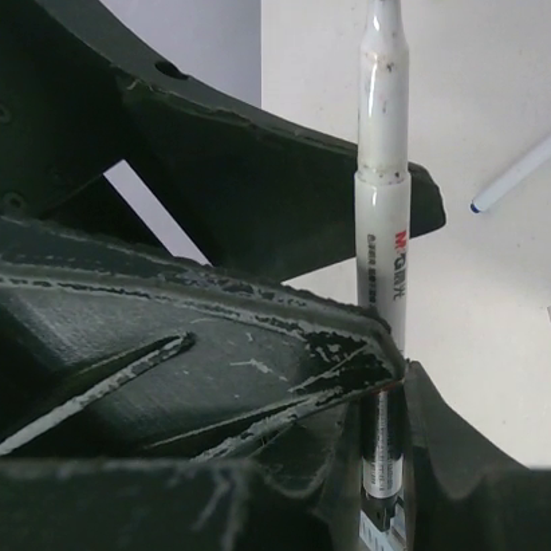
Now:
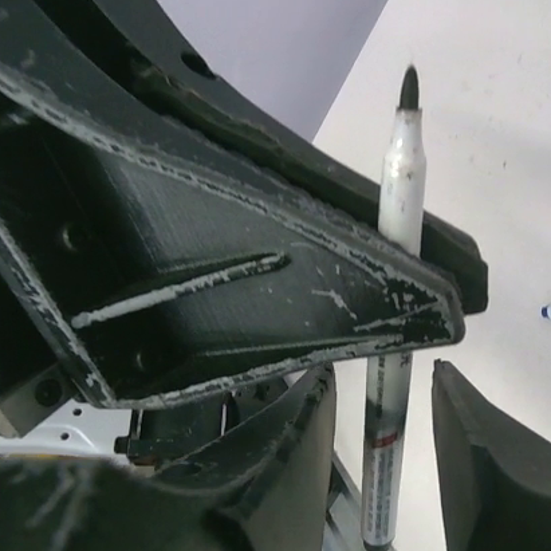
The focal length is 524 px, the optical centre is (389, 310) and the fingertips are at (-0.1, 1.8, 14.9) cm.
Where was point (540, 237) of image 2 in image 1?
[447, 134]
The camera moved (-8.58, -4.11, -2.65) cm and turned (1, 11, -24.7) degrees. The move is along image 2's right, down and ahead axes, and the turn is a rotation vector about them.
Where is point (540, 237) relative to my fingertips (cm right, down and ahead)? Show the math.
Match in image 1: (447, 134)
Lens distortion: small
With the camera's turn undone = (447, 134) rotated by (-1, -11, 24.7) degrees = (414, 165)
Disparity in x = 414 - 540 = -126 px
Pixels from centre = 414 - 389 = 25 px
Depth = (focal length * move right - pixels from centre * move ahead) / disparity = (524 * (-8.58) - 25 * (-2.65)) / (-126) = (-4495.92 - (-66.25)) / (-126) = -4429.67 / (-126) = 35.2 cm
Right of the camera = (x - centre x) * depth / focal length = (540 - 389) * 35.2 / 524 = 10.1 cm
Down from the camera = (y - centre y) * depth / focal length = (237 - 310) * 35.2 / 524 = -4.9 cm
From the fingertips = (right, down, depth) - fingertips = (10.1, -4.9, 35.2) - (-0.1, 1.8, 14.9) = (10.2, -6.7, 20.3) cm
Is that point where the fingertips would close? no
